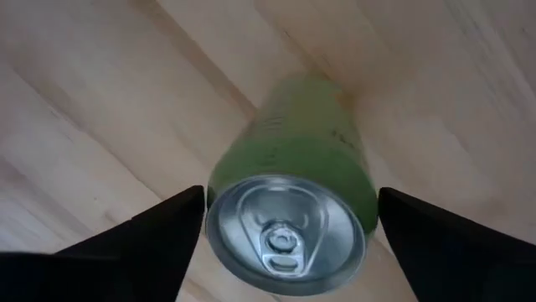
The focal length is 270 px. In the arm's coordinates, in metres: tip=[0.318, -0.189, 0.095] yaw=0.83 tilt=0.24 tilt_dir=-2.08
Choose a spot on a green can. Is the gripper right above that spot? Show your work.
Green can: pixel (289, 214)
Where the gripper would land: (294, 200)
Offset right in the image: about 0.000 m
Offset up in the image: about 0.006 m, ignoring height (the point only appears below the landing spot because of the viewpoint)
Image right, in the arm's axes = (cos(yaw), sin(yaw)) = (cos(0.83), sin(0.83)) = (0.675, 0.738)
Image up, in the arm's axes = (-sin(yaw), cos(yaw)) = (-0.738, 0.675)
Move = offset right * image right + offset up * image up = 0.000 * (0.675, 0.738) + 0.006 * (-0.738, 0.675) = (-0.004, 0.004) m
Target = tip + move = (0.318, -0.189) + (-0.004, 0.004) = (0.314, -0.185) m
Length of the move = sqrt((-0.004)^2 + 0.004^2) = 0.006 m
Lined up (within 0.02 m)? 0.006 < 0.02, so yes
